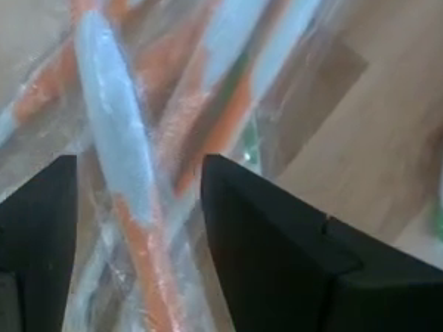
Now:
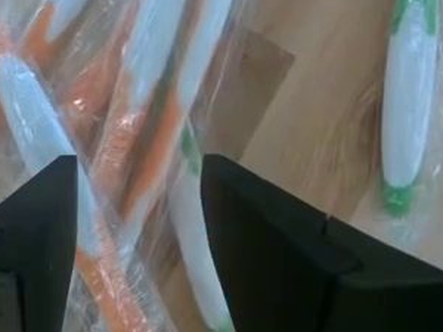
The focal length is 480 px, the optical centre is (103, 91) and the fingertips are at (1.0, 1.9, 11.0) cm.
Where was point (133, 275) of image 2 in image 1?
[177, 254]
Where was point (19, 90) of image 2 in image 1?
[99, 47]
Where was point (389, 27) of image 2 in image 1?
out of view
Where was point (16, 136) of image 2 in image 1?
[87, 93]
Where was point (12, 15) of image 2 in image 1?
out of view
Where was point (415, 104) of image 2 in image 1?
out of view
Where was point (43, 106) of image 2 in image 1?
[118, 69]
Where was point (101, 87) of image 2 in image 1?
[174, 61]
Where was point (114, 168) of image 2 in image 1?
[174, 145]
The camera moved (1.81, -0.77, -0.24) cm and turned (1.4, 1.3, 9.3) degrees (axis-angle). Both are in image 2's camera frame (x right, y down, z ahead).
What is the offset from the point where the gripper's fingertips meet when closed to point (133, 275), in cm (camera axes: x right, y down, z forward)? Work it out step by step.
Match in image 1: (177, 254)
Lens distortion: small
Without the rotation = (177, 254) rotated by (-1.4, -1.3, -9.3) degrees = (193, 253)
Shift in x = 193 - 133 = 60 px
Pixels from centre = 193 - 103 = 90 px
Depth = (focal length · move right - pixels from centre · move ahead) / shift = (480 · 1.81 - 90 · (-0.24)) / 60 = (868.8 - (-21.6)) / 60 = 890.4 / 60 = 14.8 cm
Right of the camera = (x - centre x) · depth / focal length = (133 - 103) · 14.8 / 480 = 0.9 cm
Down from the camera = (y - centre y) · depth / focal length = (275 - 91) · 14.8 / 480 = 5.7 cm
Offset = (right, down, depth) - fingertips = (0.9, 5.7, 14.8) - (1.0, 1.9, 11.0) = (-0.1, 3.8, 3.8) cm
If I closed now, would that point be between the fingertips? no
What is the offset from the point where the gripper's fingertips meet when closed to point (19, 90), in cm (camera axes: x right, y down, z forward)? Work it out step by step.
Match in image 1: (99, 47)
Lens distortion: small
Without the rotation = (99, 47) rotated by (-1.4, -1.3, -9.3) degrees = (82, 61)
Shift in x = 82 - 19 = 63 px
Pixels from centre = 82 - 103 = -21 px
Depth = (focal length · move right - pixels from centre · move ahead) / shift = (480 · 1.81 - (-21) · (-0.24)) / 63 = (868.8 - 5.04) / 63 = 863.76 / 63 = 13.7 cm
Right of the camera = (x - centre x) · depth / focal length = (19 - 103) · 13.7 / 480 = -2.4 cm
Down from the camera = (y - centre y) · depth / focal length = (90 - 91) · 13.7 / 480 = 0.0 cm
Offset = (right, down, depth) - fingertips = (-2.4, 0.0, 13.7) - (1.0, 1.9, 11.0) = (-3.4, -1.9, 2.7) cm
If I closed now, would that point be between the fingertips? no
